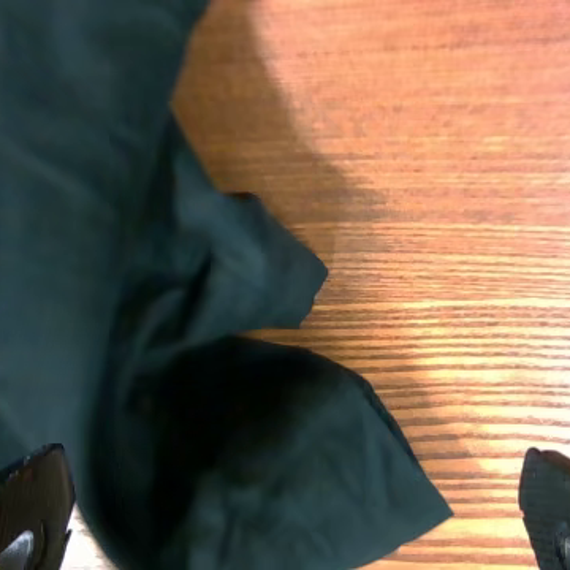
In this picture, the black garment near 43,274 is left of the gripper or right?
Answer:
left
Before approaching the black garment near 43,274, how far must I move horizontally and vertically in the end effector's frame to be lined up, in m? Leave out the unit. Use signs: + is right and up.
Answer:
(-0.123, -0.023)
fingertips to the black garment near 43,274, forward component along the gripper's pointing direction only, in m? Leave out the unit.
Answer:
0.144
